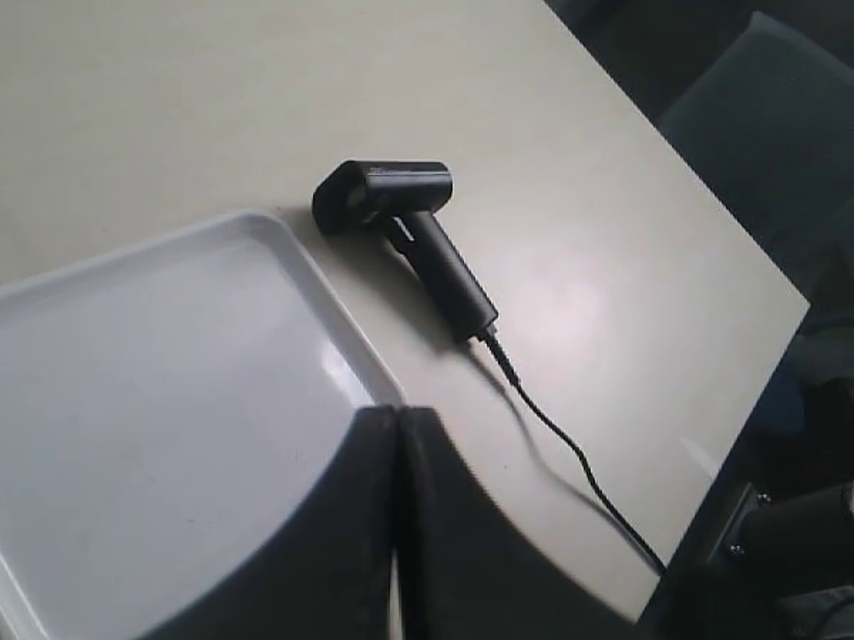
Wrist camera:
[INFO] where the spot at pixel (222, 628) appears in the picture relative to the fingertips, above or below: Below.
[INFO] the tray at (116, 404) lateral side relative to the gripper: Left.
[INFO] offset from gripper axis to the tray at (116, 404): Left: 15.6 cm and down: 13.4 cm.
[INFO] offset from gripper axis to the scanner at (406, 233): Right: 0.6 cm and down: 9.1 cm.
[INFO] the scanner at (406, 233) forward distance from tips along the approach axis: 41.8 cm.
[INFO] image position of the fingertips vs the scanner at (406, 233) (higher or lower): Lower.
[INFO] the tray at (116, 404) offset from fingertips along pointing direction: 23.8 cm.
